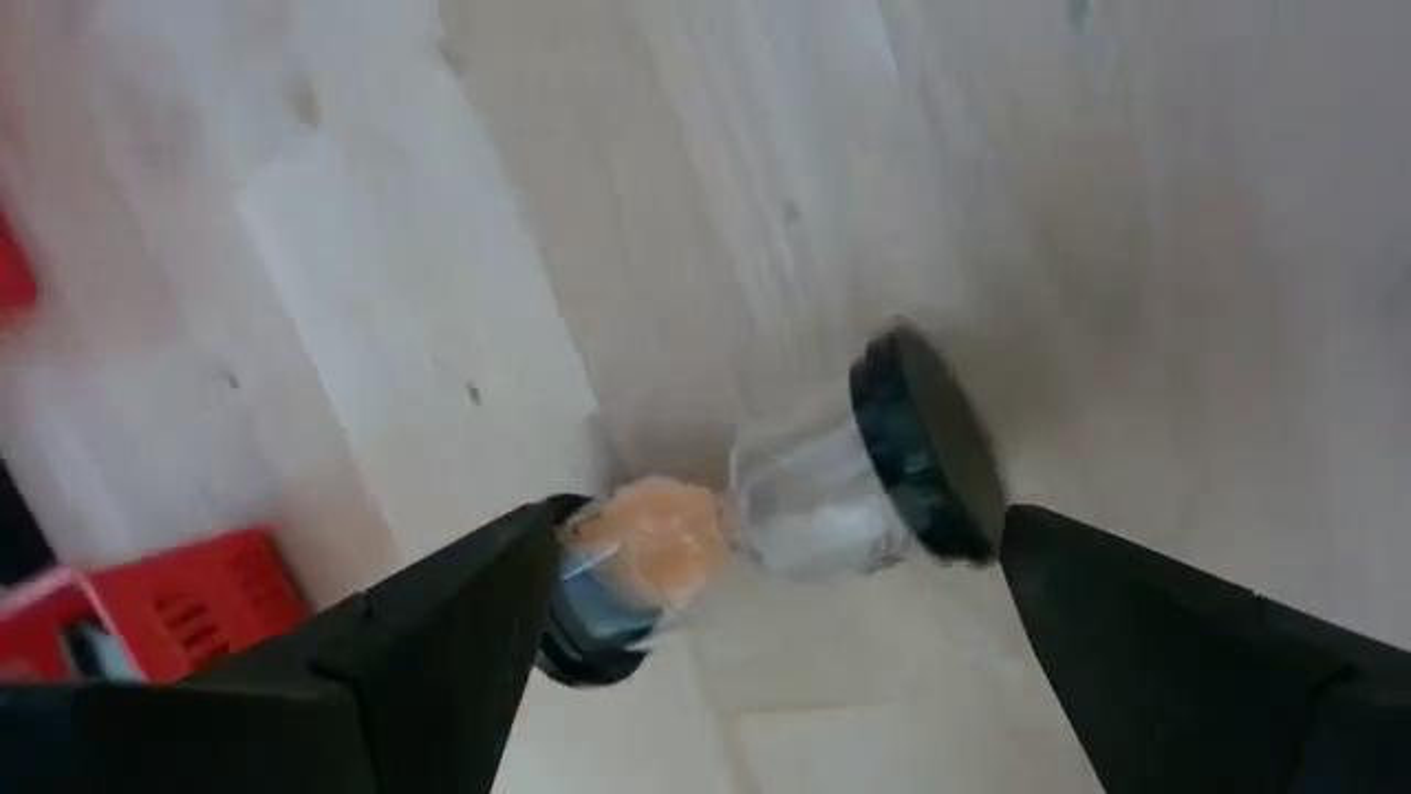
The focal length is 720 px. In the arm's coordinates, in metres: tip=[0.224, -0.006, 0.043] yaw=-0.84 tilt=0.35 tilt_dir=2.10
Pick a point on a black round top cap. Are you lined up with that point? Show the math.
Black round top cap: pixel (918, 422)
Spot straight below the gripper: (802, 487)
Error right in the picture ≈ 0.020 m
Error up in the picture ≈ 0.015 m
Picture right, in the arm's axes = (cos(yaw), sin(yaw)) = (cos(-0.84), sin(-0.84)) = (0.667, -0.745)
Picture up, in the arm's axes = (-sin(yaw), cos(yaw)) = (0.745, 0.667)
Move = error right · picture right + error up · picture up = 0.020 · (0.667, -0.745) + 0.015 · (0.745, 0.667) = (0.025, -0.005) m
Goal = tip + move = (0.224, -0.006) + (0.025, -0.005) = (0.249, -0.011) m
Distance to move = √(0.025² + (-0.005)²) = 0.025 m
Lined up (within 0.02 m)? 0.025 ≥ 0.02, so no
